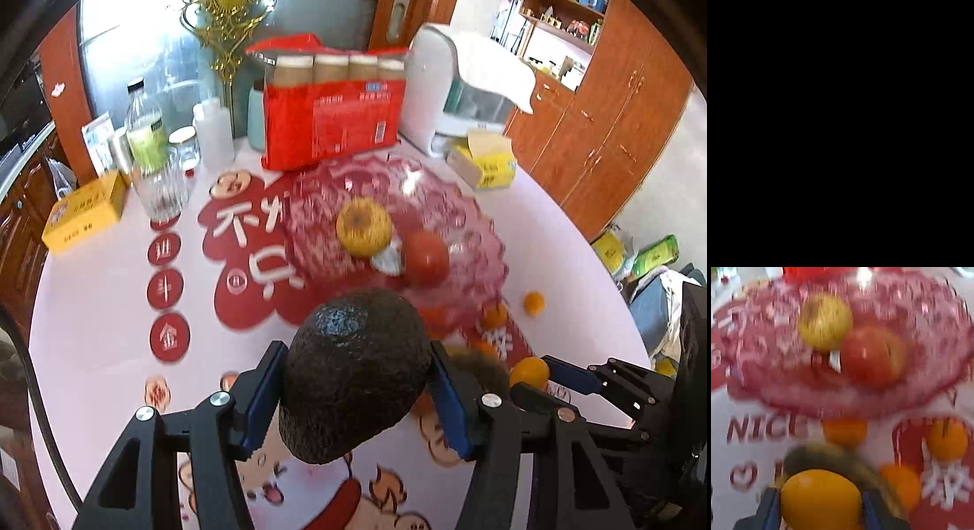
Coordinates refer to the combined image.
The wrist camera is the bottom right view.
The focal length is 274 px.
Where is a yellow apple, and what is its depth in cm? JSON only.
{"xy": [825, 322], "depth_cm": 29.0}
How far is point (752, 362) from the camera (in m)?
0.280
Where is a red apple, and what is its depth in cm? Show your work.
Position in the image: (874, 358)
Edge pixels: (842, 345), (906, 365)
Size in the image = sqrt((906 - 842)**2 + (365 - 345)**2) = 67 px
Physical size ~ 6.8 cm
Depth = focal length * physical size / size in the image = 274 * 6.8 / 67 = 27.8 cm
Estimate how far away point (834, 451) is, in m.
0.198
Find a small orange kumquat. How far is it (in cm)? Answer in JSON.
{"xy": [821, 501], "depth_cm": 10.6}
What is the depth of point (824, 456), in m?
0.199
